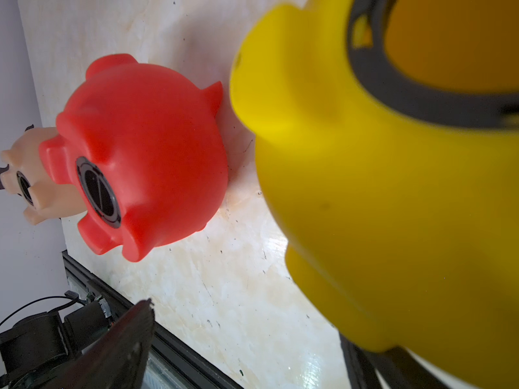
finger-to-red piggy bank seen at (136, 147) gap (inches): 3
